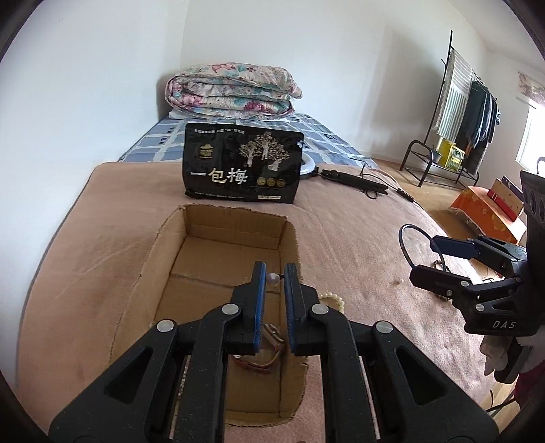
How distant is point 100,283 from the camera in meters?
0.214

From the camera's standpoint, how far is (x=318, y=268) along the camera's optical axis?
317mm

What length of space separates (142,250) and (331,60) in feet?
5.864

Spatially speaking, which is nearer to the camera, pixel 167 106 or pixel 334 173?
pixel 334 173

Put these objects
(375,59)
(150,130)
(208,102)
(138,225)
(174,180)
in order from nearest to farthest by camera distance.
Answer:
(138,225), (174,180), (150,130), (208,102), (375,59)

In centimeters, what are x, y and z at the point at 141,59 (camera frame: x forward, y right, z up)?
(53.6, -52.5, 62.2)

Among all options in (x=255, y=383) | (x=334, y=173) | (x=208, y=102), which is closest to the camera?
(x=255, y=383)

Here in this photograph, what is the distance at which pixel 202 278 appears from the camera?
0.262 m

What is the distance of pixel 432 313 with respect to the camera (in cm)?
25.8

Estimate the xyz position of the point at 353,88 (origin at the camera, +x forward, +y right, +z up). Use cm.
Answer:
(148.8, 69.4, 109.3)

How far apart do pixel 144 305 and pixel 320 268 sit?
25.6 centimetres

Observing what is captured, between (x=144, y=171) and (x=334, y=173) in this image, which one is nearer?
(x=144, y=171)

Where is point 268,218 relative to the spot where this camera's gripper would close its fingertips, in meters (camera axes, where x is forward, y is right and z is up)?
(0.172, -0.007, 0.030)

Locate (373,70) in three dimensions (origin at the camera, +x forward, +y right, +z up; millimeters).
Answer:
(1382, 886, 1280)

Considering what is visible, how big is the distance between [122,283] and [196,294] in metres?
0.115

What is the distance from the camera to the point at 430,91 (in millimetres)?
1512

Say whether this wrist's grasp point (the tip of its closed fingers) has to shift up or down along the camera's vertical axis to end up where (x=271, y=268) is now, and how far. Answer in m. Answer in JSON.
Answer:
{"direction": "down", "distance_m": 0.042}

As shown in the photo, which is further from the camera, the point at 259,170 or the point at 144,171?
the point at 144,171

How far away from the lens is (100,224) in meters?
0.296

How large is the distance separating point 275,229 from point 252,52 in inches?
58.83

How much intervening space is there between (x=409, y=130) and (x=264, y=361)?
2.456 meters

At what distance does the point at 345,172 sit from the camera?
0.630m

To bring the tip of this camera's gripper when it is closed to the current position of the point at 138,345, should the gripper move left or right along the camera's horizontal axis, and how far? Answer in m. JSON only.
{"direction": "left", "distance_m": 0.048}

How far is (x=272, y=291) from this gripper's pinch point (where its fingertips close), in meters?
0.153

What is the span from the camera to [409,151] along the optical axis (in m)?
1.722

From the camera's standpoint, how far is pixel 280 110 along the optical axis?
42.78 inches

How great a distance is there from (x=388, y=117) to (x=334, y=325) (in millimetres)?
2218
